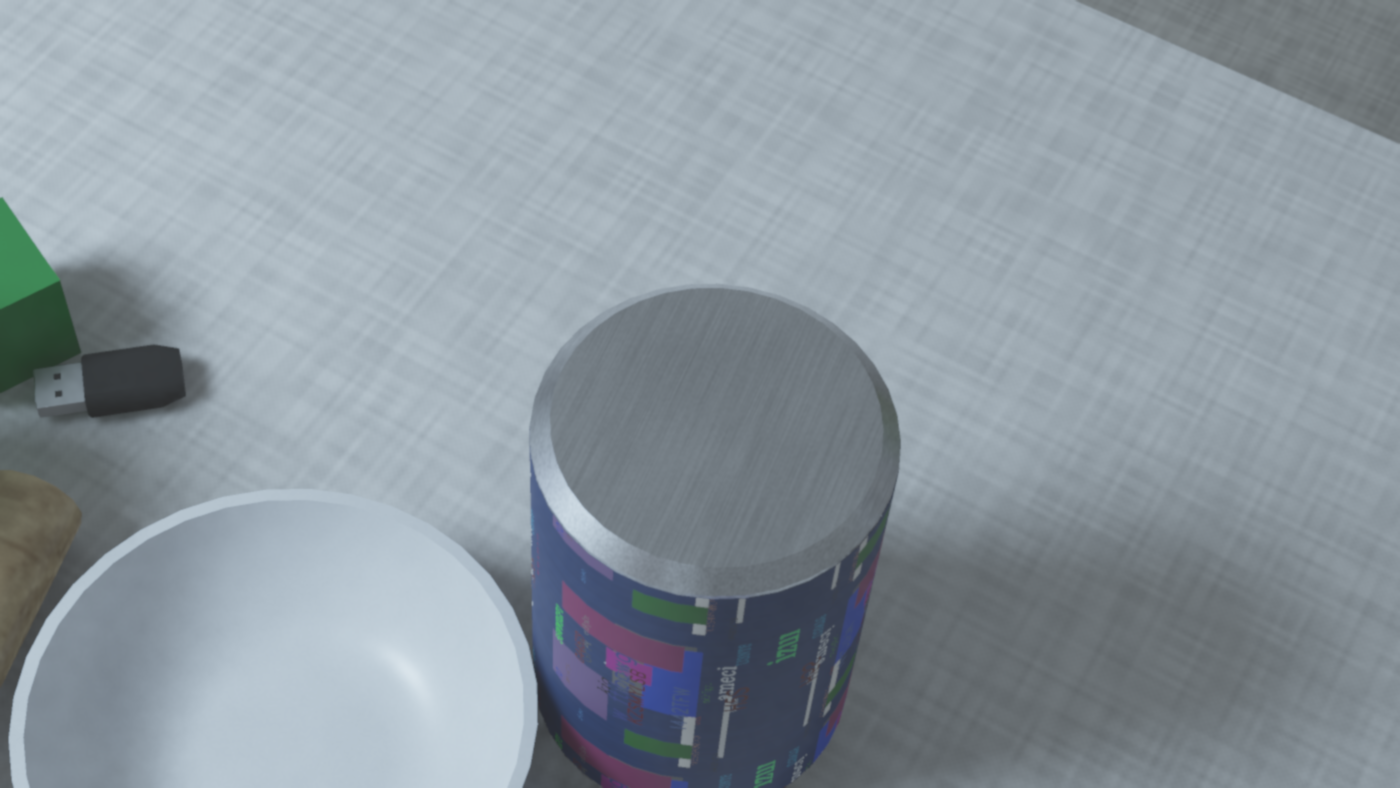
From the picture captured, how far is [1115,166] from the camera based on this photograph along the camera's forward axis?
64.3 centimetres

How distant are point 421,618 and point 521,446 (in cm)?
6.2

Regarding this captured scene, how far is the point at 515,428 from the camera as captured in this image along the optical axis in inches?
23.03

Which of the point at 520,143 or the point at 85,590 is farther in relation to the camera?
the point at 520,143

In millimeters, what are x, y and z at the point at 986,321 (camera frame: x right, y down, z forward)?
(76, -19, 611)

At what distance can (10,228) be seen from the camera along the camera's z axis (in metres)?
0.57

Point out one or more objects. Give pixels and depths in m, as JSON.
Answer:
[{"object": "can", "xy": [704, 536], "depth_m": 0.443}]

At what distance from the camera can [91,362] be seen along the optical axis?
57.8 centimetres

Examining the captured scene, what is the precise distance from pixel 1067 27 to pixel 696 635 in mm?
288

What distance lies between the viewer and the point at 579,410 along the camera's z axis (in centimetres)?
45.7

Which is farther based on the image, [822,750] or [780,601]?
[822,750]

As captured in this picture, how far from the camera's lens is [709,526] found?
0.44 m

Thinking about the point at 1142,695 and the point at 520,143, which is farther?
the point at 520,143

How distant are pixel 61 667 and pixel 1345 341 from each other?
337 millimetres

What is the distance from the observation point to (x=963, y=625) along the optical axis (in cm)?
56.0

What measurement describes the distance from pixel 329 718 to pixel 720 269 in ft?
0.54

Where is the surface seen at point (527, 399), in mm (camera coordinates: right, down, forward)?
(-44, 1, 590)

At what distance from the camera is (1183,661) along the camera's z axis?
0.56 meters
